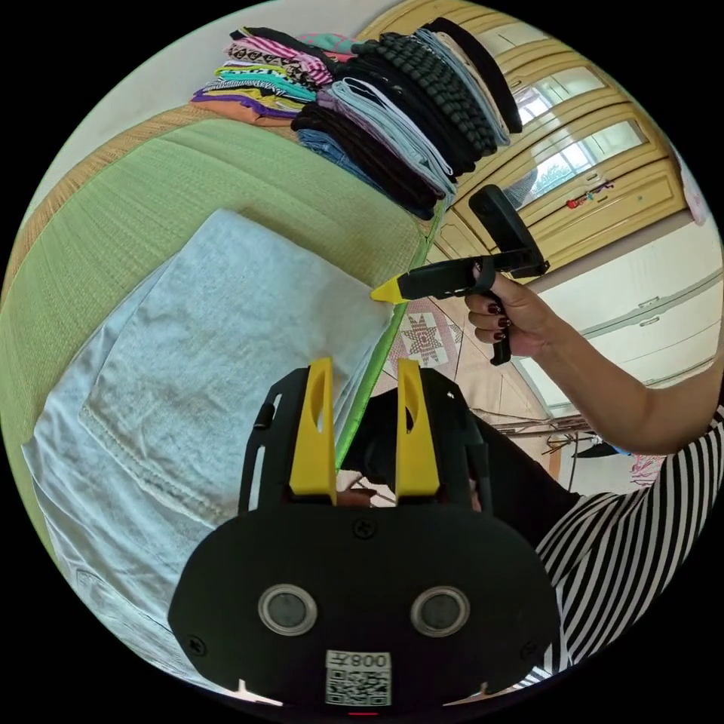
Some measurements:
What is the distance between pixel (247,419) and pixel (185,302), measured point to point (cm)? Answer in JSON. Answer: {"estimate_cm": 10.7}
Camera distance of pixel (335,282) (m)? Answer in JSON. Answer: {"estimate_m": 0.180}
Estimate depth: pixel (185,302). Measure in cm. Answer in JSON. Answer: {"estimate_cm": 12.7}
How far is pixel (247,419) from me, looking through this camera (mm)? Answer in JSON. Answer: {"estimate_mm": 140}
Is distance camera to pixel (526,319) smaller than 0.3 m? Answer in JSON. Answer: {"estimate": true}
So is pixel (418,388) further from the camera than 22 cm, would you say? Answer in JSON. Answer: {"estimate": false}
